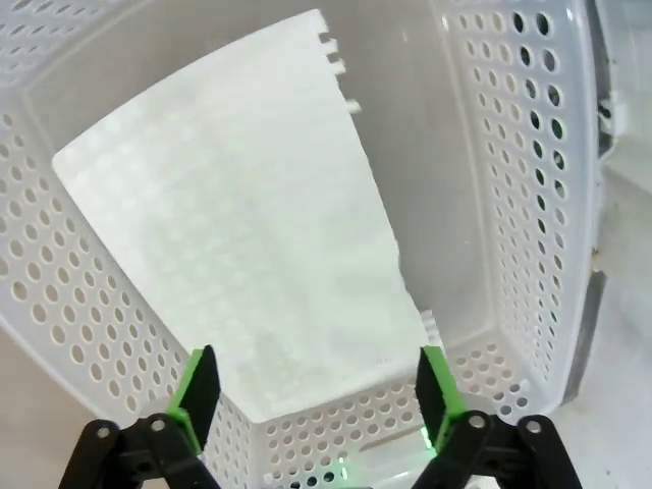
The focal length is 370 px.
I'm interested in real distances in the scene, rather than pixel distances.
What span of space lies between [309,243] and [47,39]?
151mm

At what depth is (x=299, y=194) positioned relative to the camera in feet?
0.548

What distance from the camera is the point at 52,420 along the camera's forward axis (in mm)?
238

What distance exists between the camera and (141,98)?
13.1 cm

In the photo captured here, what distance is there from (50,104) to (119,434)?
13.9 cm

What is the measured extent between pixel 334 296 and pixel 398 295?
3.8cm

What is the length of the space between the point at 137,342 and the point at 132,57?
13.3 cm

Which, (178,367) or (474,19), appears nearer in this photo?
(474,19)

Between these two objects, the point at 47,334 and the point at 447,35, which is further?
the point at 447,35

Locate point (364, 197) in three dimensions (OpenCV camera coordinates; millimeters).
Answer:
(18, -27, 173)

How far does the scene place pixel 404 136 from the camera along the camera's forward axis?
15.9 centimetres

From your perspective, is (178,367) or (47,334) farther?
(178,367)

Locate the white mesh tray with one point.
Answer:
[508,194]

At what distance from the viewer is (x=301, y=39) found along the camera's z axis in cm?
13.0

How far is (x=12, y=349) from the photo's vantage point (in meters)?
0.191

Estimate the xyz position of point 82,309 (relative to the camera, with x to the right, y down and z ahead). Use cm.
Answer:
(-10.6, 2.4, 13.5)

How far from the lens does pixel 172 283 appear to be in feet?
0.594

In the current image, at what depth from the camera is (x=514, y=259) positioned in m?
0.178
